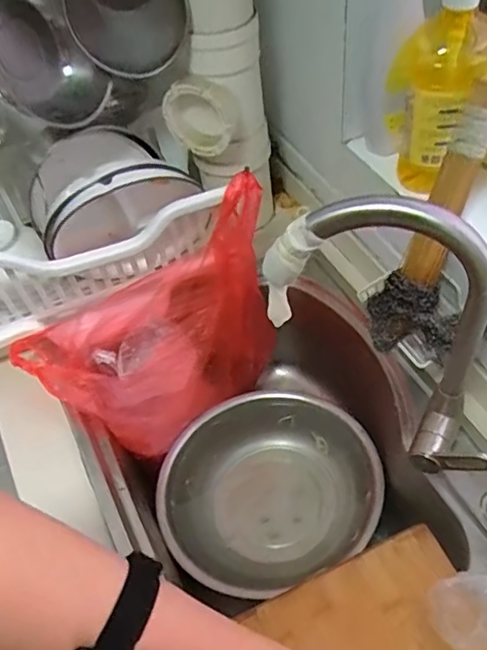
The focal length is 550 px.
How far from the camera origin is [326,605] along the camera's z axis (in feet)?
1.685

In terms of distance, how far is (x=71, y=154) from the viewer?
0.755m

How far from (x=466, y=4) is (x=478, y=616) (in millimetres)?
600

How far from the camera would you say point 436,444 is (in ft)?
1.875

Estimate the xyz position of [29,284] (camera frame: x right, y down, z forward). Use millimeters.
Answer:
(-281, -50, 798)

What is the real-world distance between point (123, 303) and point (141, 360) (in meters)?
0.084

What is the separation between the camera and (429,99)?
0.604 metres

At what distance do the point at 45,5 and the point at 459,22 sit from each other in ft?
1.504

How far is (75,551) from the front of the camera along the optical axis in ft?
1.000

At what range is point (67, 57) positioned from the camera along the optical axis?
742mm

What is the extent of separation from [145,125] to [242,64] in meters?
0.193

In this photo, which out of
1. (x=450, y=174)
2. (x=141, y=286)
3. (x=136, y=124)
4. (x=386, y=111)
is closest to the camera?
(x=450, y=174)

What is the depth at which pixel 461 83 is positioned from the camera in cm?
60.4

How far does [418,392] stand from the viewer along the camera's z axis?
744mm

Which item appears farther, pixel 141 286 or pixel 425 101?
pixel 141 286

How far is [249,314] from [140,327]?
16.9 centimetres

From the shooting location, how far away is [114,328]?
2.624 ft

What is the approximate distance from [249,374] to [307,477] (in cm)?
20.6

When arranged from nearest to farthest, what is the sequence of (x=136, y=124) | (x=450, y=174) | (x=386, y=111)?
(x=450, y=174), (x=386, y=111), (x=136, y=124)

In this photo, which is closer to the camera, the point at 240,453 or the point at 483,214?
the point at 483,214

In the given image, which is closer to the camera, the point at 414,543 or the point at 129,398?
the point at 414,543

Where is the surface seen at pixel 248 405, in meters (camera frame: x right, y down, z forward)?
(0.010, 0.131, 0.876)

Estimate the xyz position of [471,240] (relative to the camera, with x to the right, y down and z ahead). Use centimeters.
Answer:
(18.1, -6.6, 42.5)
